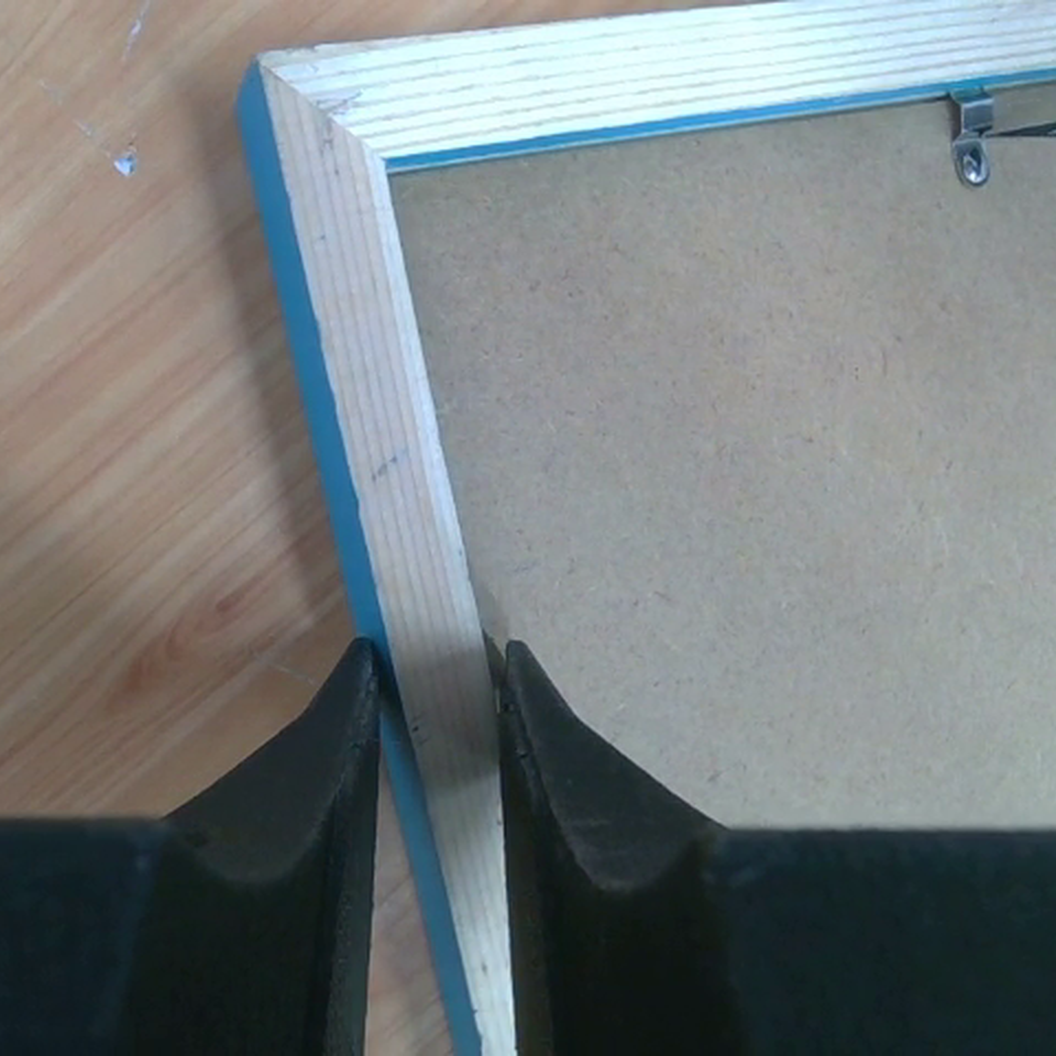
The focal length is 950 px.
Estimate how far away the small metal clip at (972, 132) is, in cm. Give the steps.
Real span ≈ 1.6 cm
Edges: (972, 91), (972, 185)
Span in the image = 185 − 91 = 94 px
Depth = focal length × real span ÷ span in the image = 950 × 1.6 ÷ 94 = 16.2 cm
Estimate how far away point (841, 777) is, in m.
0.178
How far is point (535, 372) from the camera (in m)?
0.151
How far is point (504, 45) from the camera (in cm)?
13.8
